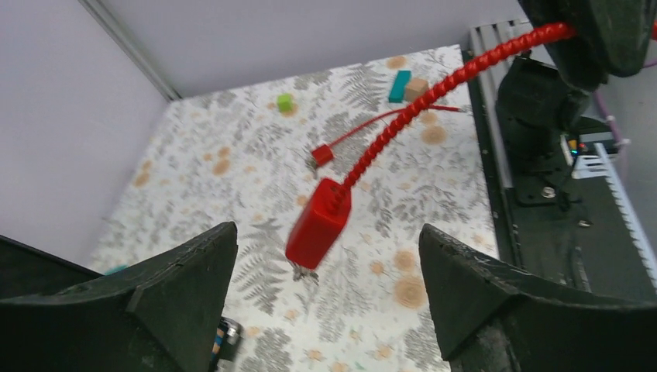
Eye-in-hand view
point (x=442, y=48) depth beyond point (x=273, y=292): 0.182 m
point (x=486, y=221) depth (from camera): 0.439 m
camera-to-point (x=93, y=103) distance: 0.674 m
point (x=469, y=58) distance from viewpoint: 0.627 m
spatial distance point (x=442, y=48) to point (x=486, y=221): 0.389 m
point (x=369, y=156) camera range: 0.131 m
